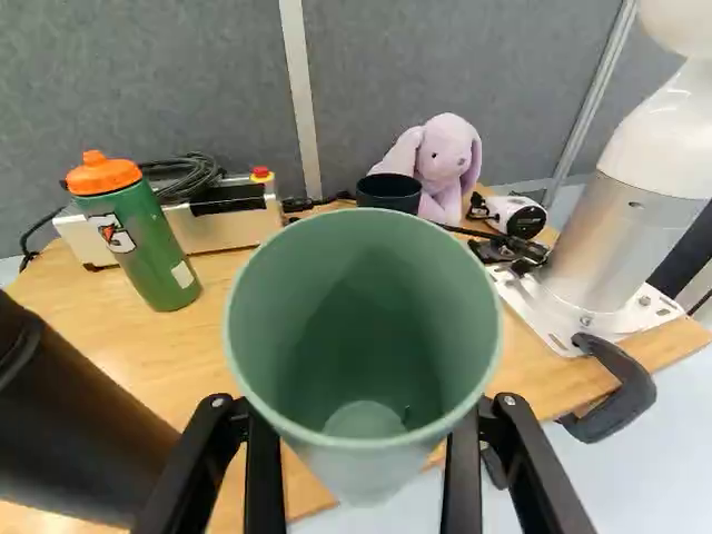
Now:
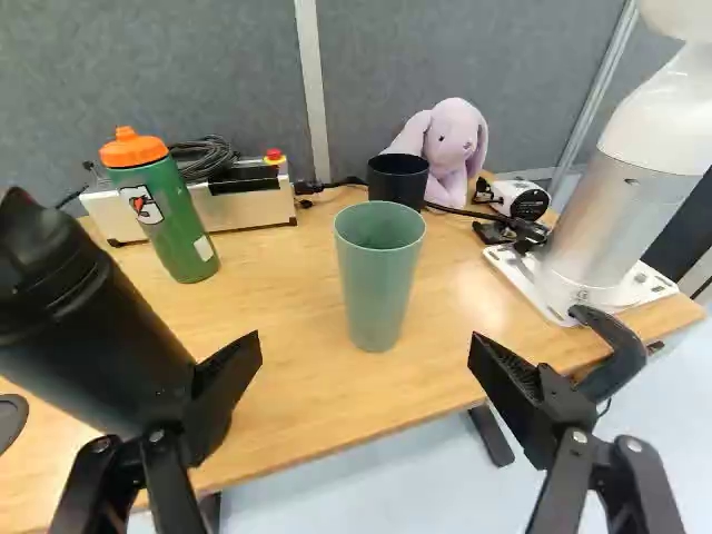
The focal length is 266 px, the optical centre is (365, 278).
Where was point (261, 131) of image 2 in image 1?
[249, 147]
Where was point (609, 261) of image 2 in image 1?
[612, 286]
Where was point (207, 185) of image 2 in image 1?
[188, 206]
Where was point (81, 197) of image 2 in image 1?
[54, 221]
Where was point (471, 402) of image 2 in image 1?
hidden
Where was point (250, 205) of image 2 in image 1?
[235, 225]
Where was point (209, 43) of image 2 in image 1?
[192, 58]
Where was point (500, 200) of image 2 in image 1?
[495, 217]
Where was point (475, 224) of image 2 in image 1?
[471, 242]
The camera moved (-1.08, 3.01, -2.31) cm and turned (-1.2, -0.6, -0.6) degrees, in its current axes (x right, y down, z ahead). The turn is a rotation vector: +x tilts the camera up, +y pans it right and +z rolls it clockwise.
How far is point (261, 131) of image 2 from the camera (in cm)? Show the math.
Match in image 1: (249, 147)
Lens distortion: small
With the camera's turn undone = (249, 147) rotated by (1.2, 0.6, 0.6) degrees = (252, 139)
Parallax in x = 252 - 261 = -9 px, too small to triangulate
Depth by eye: about 59.6 cm
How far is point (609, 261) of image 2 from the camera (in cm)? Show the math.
Match in image 1: (612, 286)
Lens distortion: small
With the camera's turn undone = (612, 286) rotated by (1.2, 0.6, 0.6) degrees = (617, 283)
Parallax in y = 283 - 261 = 22 px
Pixels from centre = 283 - 278 = 5 px
Depth = (focal length * move down - pixels from centre * move ahead) / parallax = (266 * 3.01 - 5 * (-2.31)) / 22 = (800.66 - (-11.55)) / 22 = 812.21 / 22 = 36.9 cm
